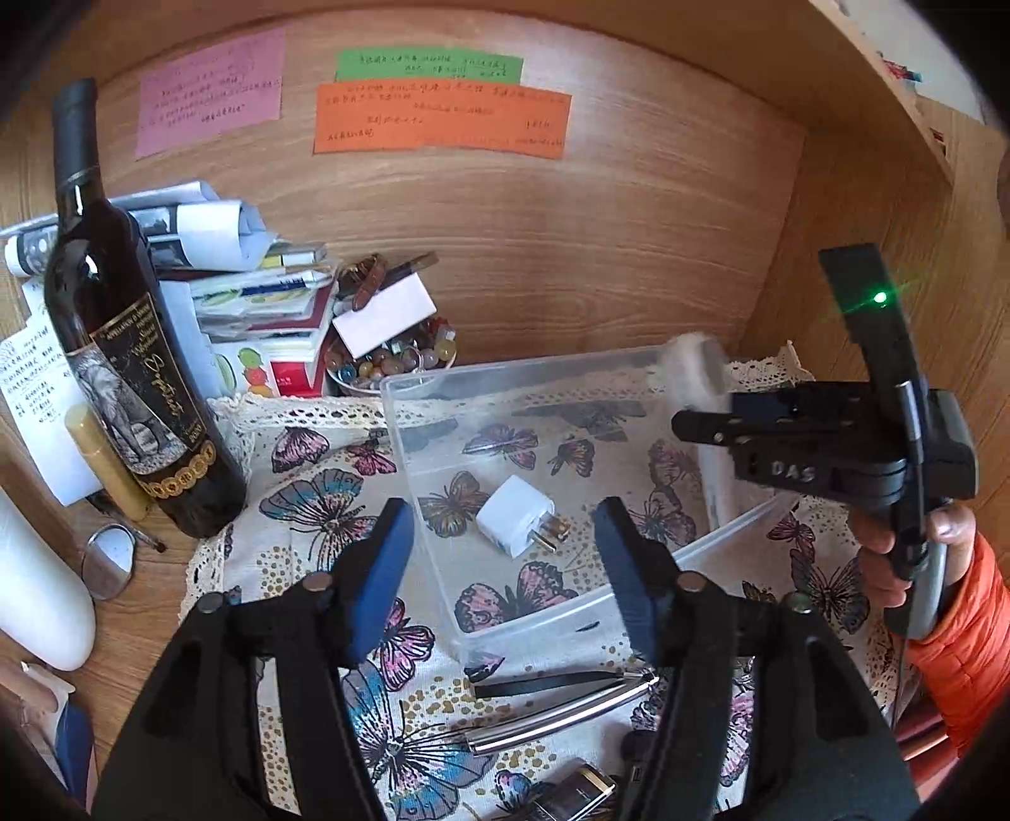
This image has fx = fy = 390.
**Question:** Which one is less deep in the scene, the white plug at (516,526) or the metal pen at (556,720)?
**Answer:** the metal pen

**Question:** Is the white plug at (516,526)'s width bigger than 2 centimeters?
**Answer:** yes

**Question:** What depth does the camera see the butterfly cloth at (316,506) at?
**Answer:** 21.9 centimeters

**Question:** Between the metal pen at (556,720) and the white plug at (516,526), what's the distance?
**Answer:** 10.9 centimeters

